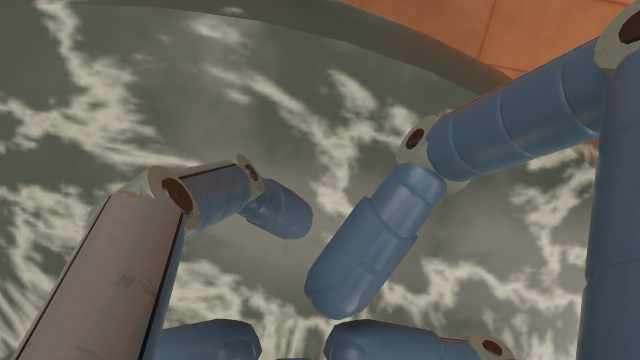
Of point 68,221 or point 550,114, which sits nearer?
point 550,114

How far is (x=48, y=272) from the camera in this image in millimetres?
392

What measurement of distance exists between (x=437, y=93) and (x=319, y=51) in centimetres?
8.5

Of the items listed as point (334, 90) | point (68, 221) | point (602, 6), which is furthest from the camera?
point (602, 6)

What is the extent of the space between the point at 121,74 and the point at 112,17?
36 millimetres

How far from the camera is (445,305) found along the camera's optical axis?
421 mm

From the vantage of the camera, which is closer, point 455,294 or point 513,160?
point 513,160

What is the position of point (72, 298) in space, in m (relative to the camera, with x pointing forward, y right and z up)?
(0.061, -0.029, -0.014)

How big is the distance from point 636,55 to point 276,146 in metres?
0.307

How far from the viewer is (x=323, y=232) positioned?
0.390 m

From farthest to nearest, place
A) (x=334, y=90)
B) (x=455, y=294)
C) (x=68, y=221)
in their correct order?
(x=455, y=294) → (x=68, y=221) → (x=334, y=90)

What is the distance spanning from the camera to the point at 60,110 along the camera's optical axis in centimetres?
34.5

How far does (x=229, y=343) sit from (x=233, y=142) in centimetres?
25.5

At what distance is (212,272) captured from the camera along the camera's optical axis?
1.308 ft

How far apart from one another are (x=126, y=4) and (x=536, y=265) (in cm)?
35.3

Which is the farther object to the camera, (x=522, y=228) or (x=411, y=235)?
(x=522, y=228)

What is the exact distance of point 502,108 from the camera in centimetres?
8.5

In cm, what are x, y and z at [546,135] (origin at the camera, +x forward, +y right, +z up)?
(8.0, 3.5, 0.7)

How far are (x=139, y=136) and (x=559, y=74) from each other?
1.051 ft

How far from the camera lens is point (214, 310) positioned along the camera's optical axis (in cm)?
41.2

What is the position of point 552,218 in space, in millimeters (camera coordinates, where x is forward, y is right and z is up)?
(394, 177, -29)

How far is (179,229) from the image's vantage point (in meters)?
0.085

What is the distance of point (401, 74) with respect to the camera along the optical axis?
346 millimetres
